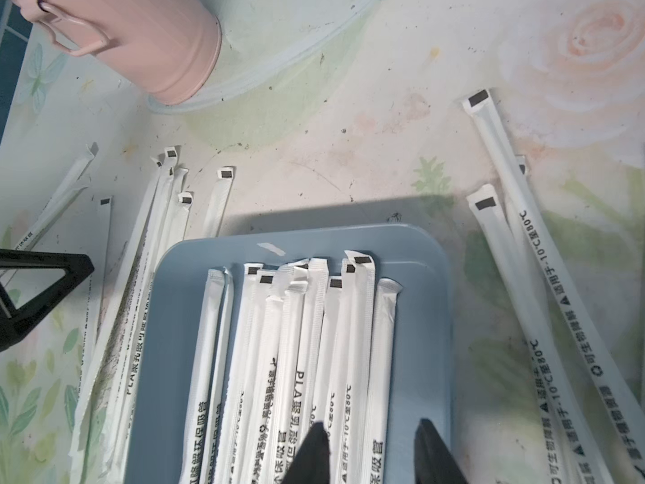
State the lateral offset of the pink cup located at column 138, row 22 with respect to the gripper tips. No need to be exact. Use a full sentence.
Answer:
The lateral shift required before the jaws line up with the pink cup located at column 138, row 22 is 17 centimetres left.
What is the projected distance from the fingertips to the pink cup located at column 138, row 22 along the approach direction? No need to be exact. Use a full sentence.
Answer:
Depth-wise, along the approach, the pink cup located at column 138, row 22 lies in front of the fingers by 21 centimetres.
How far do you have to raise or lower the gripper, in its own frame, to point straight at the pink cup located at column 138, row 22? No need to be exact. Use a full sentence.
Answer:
For the arm to point straight at the pink cup located at column 138, row 22, its up/down shift in the gripper's own frame is 13 centimetres up.
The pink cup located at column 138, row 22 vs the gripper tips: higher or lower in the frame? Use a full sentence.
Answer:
The pink cup located at column 138, row 22 is higher in the frame.
